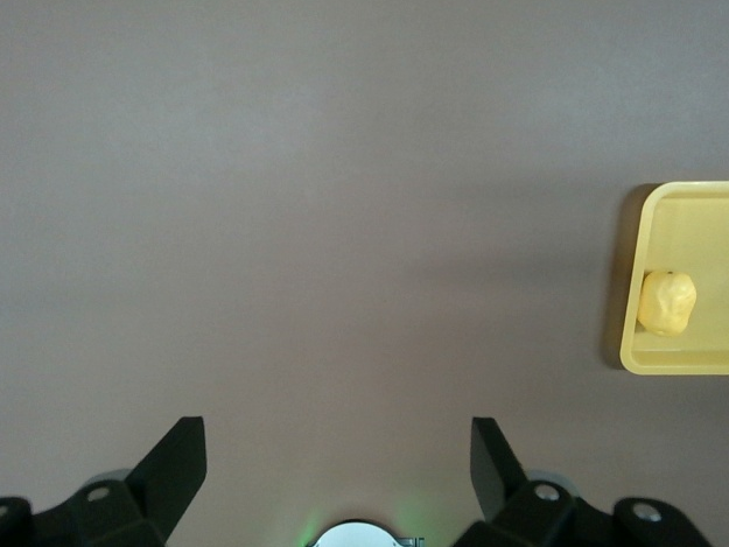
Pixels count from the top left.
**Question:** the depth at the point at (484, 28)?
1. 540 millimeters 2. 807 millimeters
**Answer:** 1.

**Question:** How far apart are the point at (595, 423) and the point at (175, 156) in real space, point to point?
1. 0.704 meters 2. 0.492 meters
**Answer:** 1.

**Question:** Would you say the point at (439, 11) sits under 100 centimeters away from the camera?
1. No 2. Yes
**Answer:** 2.

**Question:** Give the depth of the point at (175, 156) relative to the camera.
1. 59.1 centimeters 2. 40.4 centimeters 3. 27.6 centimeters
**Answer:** 1.

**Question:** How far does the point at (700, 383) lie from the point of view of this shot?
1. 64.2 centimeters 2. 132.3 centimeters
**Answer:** 1.

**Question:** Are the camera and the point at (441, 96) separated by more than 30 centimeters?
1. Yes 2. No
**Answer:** 1.

